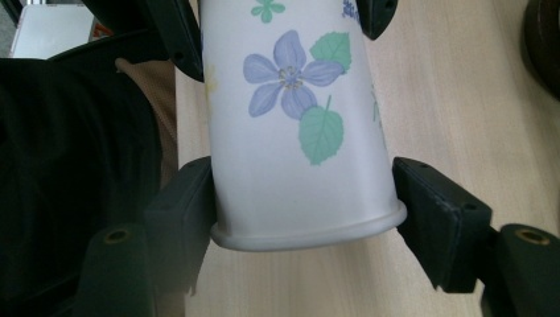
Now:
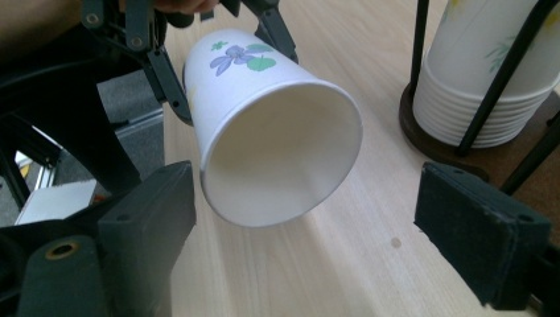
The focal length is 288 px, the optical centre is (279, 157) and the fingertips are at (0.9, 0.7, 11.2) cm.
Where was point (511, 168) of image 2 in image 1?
out of view
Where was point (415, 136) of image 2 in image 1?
[545, 50]
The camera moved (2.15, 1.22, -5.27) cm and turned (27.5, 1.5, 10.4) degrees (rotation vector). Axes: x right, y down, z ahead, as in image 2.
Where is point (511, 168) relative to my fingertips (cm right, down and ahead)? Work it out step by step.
Same point in image 1: out of view, so can't triangulate
Depth by eye ≈ 18.0 cm
Right of the camera ≈ 14.7 cm
Down from the camera ≈ 0.7 cm
Offset = (right, down, depth) - fingertips = (14.7, 0.7, 18.0) - (0.9, 0.7, 11.2) = (13.8, 0.0, 6.8) cm
Between the fingers? no
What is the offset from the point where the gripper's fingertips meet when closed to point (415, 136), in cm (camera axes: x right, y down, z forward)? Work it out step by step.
Same point in image 1: (545, 50)
Lens distortion: small
With the camera's turn undone = (545, 50) rotated by (-27.5, -1.5, -10.4) degrees = (500, 153)
Shift in x = 500 - 415 = 85 px
Pixels from centre = 500 - 279 = 221 px
Depth = (focal length * move right - pixels from centre * move ahead) / shift = (288 * 2.15 - 221 * (-5.27)) / 85 = (619.2 - (-1164.67)) / 85 = 1783.87 / 85 = 21.0 cm
Right of the camera = (x - centre x) * depth / focal length = (415 - 279) * 21.0 / 288 = 9.9 cm
Down from the camera = (y - centre y) * depth / focal length = (136 - 157) * 21.0 / 288 = -1.5 cm
Offset = (right, down, depth) - fingertips = (9.9, -1.5, 21.0) - (0.9, 0.7, 11.2) = (9.0, -2.2, 9.8) cm
Between the fingers? no
